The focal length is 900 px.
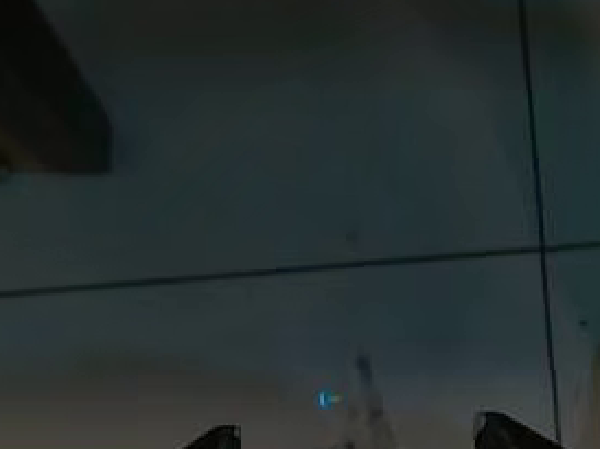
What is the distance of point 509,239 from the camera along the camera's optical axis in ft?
2.196

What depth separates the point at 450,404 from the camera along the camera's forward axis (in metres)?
0.651

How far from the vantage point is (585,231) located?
67.5cm

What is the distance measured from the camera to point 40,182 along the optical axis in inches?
25.47

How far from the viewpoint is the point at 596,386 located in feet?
2.171

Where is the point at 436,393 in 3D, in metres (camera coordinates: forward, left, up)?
(0.651, -0.101, -0.125)

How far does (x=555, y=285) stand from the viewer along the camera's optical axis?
66.8 centimetres

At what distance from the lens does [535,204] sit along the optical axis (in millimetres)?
674

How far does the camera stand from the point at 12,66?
1.197 feet

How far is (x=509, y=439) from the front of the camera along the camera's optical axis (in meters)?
0.104
